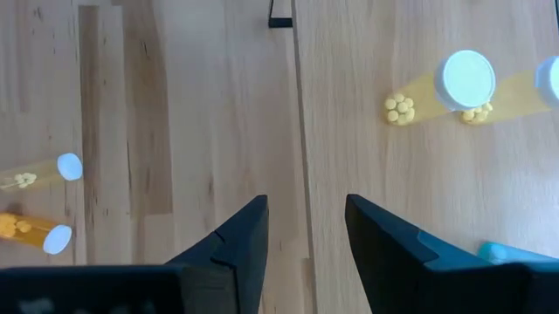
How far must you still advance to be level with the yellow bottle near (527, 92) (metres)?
0.050

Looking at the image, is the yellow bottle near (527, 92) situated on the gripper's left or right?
right

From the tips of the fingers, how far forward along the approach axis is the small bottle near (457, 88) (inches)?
1.3

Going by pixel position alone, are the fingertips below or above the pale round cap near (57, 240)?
Above.

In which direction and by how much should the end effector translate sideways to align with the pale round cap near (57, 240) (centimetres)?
left 22.7

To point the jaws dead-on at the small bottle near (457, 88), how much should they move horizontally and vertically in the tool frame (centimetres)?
right 6.5, then up 4.1

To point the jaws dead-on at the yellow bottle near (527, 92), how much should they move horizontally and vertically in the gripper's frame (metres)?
right 0.112, then up 0.037

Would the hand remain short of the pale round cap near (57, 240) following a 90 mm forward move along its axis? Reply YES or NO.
YES.

